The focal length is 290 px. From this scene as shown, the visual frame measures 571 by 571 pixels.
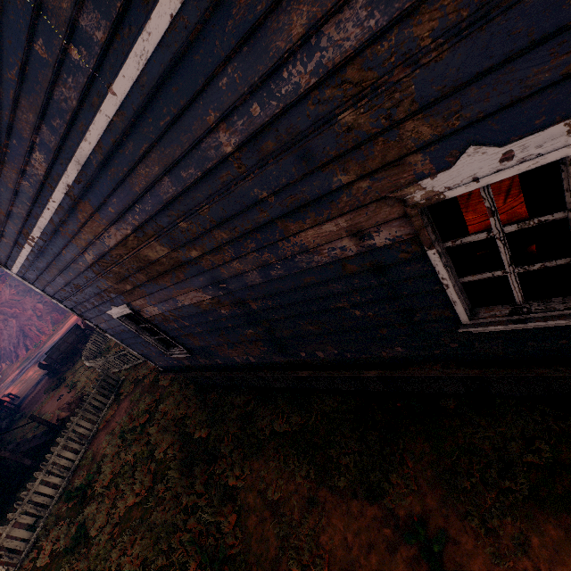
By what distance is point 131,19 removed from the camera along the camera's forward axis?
1.79m

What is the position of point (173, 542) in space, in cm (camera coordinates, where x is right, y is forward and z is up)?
(-206, 524, -473)

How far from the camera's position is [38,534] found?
26.1ft

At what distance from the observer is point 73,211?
3.60 meters

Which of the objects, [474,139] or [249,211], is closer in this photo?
[474,139]

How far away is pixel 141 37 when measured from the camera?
6.01ft

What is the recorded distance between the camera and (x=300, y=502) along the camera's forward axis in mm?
4590

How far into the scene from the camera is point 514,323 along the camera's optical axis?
98.0 inches

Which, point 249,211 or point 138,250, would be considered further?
point 138,250

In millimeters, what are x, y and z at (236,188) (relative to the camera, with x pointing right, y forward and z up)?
(-423, 2482, 842)

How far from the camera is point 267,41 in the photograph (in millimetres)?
1647

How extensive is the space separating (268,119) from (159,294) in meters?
3.46

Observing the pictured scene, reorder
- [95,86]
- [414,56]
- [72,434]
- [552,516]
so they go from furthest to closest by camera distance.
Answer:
[72,434]
[552,516]
[95,86]
[414,56]

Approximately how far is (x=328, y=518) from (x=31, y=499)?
370 inches

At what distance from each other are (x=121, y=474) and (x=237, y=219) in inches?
326

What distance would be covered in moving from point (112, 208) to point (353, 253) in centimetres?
275

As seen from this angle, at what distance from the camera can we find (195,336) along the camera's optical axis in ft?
17.6

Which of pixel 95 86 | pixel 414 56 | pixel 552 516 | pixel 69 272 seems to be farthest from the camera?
pixel 69 272

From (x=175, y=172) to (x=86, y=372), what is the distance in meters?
18.0

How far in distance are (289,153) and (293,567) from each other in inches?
212

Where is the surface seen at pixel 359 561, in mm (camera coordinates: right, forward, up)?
(963, 3691, -3570)

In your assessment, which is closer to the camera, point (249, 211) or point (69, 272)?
point (249, 211)

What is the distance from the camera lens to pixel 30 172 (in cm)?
329
